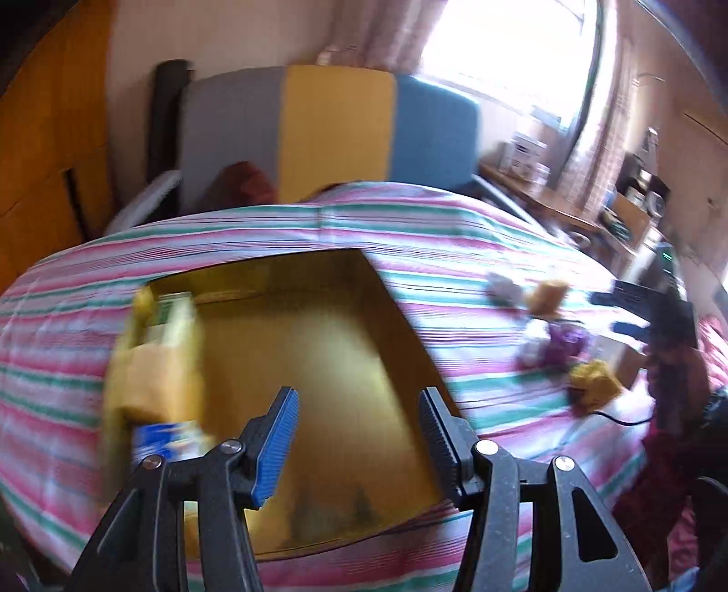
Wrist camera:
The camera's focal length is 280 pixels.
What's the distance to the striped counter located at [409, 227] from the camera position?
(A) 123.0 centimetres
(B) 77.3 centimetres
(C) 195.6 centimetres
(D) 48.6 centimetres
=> D
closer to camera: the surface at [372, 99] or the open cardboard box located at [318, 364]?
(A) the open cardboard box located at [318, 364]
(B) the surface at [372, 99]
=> A
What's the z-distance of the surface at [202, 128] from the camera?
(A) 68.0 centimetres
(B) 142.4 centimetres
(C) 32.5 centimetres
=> A
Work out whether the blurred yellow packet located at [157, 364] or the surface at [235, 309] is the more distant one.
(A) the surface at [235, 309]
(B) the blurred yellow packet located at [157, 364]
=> A
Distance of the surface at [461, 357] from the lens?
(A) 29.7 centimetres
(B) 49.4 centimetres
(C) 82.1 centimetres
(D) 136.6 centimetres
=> A
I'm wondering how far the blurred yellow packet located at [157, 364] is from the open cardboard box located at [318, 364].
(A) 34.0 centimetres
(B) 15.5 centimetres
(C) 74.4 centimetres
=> B
